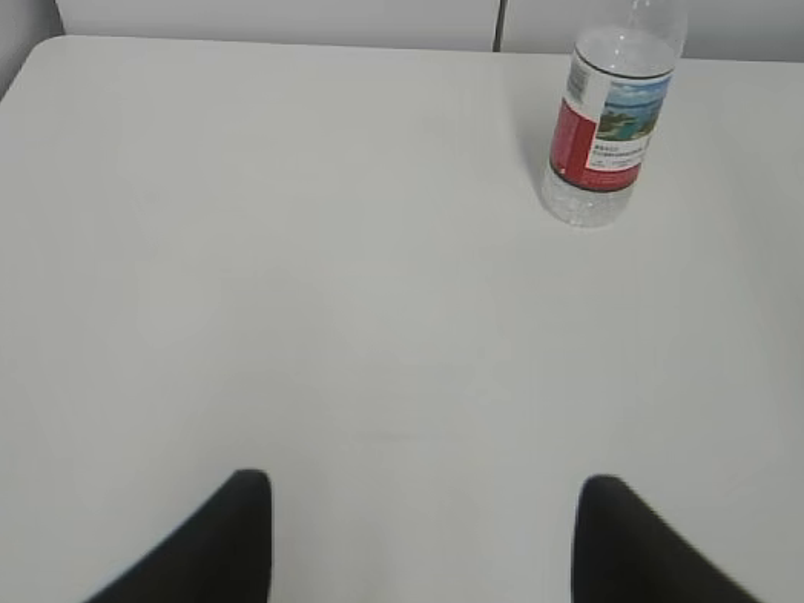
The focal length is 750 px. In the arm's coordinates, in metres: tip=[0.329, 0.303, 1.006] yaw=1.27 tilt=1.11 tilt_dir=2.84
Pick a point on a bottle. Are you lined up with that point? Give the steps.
Bottle: at (634, 31)
Where the gripper would land if it went straight down: below the picture
Gap right in the picture ≈ 0.120 m
Gap up in the picture ≈ 0.358 m
Picture right, in the arm's axes = (cos(yaw), sin(yaw)) = (cos(1.27), sin(1.27)) = (0.296, 0.955)
Picture up, in the arm's axes = (-sin(yaw), cos(yaw)) = (-0.955, 0.296)
Move = gap right * picture right + gap up * picture up = 0.120 * (0.296, 0.955) + 0.358 * (-0.955, 0.296) = (-0.306, 0.221) m
Target = tip + move = (0.329, 0.303) + (-0.306, 0.221) = (0.023, 0.524) m
Length of the move = sqrt((-0.306)^2 + 0.221^2) = 0.377 m
Lined up (within 0.02 m)? 0.377 >= 0.02, so no
